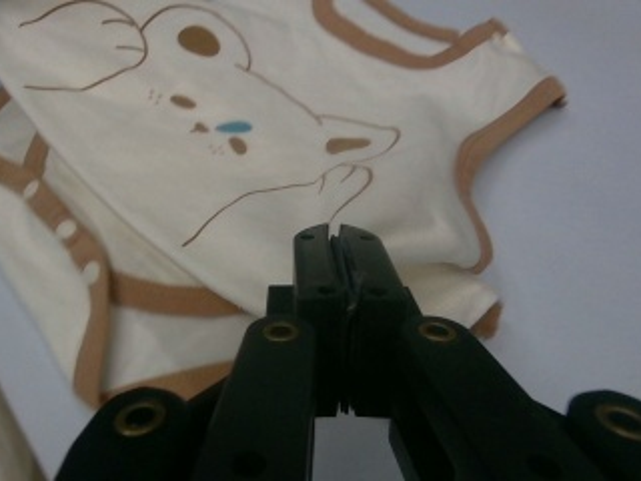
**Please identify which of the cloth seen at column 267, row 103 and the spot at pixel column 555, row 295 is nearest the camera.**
spot at pixel column 555, row 295

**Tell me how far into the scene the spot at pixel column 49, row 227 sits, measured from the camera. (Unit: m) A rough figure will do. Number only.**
0.18

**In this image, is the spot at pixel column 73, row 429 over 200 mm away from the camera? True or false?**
false

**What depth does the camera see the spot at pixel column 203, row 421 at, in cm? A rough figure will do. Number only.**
6

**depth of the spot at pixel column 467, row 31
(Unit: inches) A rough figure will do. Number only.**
10

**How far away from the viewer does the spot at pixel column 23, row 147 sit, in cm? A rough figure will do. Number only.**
20

